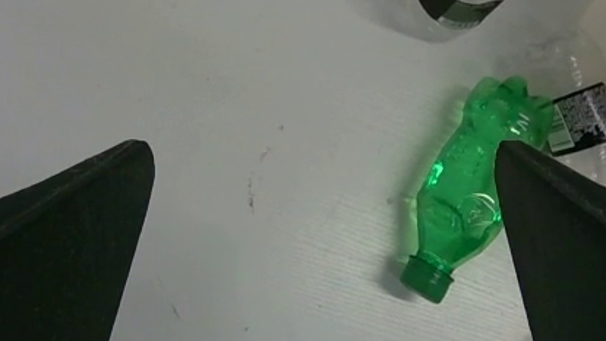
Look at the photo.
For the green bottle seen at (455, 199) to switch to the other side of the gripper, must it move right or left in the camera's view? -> Left.
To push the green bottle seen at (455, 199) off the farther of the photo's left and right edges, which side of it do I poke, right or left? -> Right.
